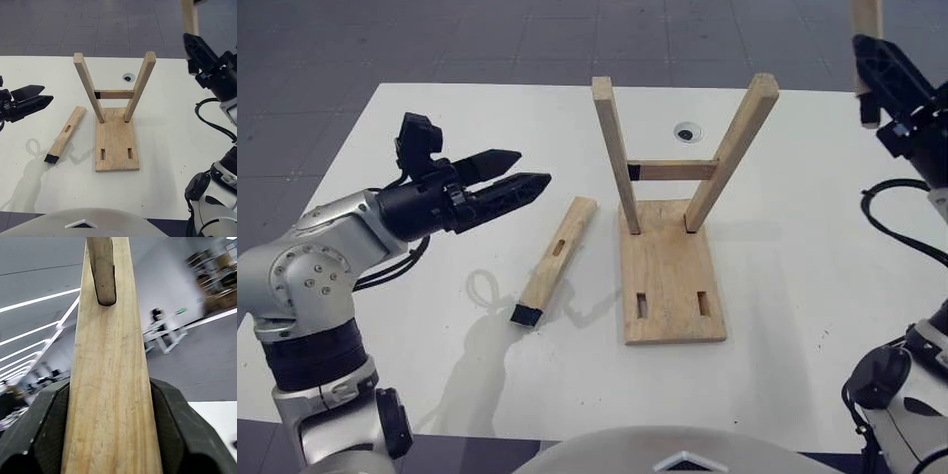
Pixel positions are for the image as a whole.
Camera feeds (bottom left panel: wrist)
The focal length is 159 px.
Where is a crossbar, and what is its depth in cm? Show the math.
Pixel: (102, 268)
Opposite edges: (92, 272), (114, 270)
Size in the image = sqrt((114 - 92)^2 + (272 - 270)^2) = 22 px
Real size: about 1.3 cm
Distance = focal length * real size / size in the image = 159 * 1.3 / 22 = 9.4 cm
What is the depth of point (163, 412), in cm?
6.5
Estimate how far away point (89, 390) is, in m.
0.081
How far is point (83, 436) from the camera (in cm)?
7.1
